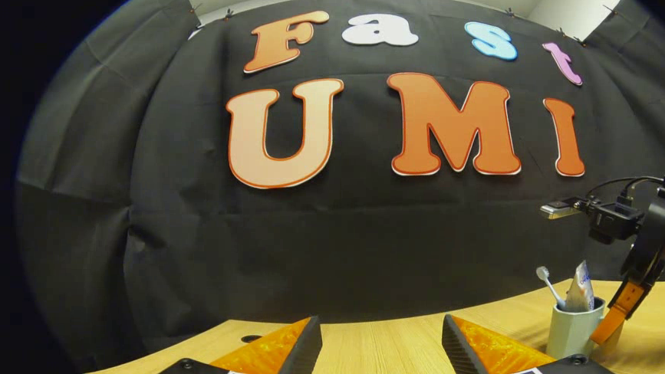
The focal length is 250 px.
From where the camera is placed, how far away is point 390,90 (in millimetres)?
647

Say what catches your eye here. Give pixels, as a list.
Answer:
- cup [572,327]

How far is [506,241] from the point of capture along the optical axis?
1.843 feet

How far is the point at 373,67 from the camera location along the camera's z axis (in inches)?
26.25

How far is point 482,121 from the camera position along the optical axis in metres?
0.613

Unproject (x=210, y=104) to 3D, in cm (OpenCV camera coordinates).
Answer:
(-41.2, -31.6, 70.6)

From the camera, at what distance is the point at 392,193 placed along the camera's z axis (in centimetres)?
60.3

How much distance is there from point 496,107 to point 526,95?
177 millimetres

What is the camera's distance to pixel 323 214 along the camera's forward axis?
0.619 metres

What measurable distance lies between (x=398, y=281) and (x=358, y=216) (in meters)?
0.221

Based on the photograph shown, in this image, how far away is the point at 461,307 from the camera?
0.540 m

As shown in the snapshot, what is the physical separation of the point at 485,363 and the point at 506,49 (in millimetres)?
1093

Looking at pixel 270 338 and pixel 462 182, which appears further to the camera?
pixel 462 182

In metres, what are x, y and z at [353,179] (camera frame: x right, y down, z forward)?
(0.053, -0.021, 0.615)

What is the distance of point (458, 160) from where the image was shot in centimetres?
59.2

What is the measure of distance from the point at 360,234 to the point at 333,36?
748 mm

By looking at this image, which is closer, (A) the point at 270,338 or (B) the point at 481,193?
(A) the point at 270,338
